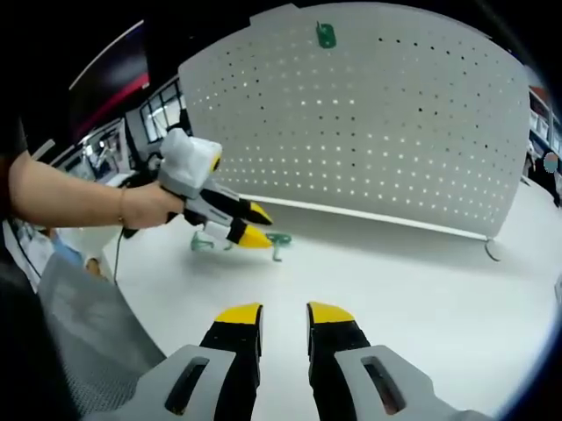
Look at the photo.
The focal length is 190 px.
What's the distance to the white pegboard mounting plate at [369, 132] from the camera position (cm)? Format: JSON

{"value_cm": 24}

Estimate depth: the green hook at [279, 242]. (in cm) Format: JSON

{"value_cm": 31}

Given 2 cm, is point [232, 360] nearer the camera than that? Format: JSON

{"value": false}

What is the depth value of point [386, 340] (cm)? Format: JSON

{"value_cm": 15}

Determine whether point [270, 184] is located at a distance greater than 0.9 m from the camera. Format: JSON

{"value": false}

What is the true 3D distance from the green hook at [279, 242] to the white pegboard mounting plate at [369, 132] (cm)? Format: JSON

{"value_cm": 23}

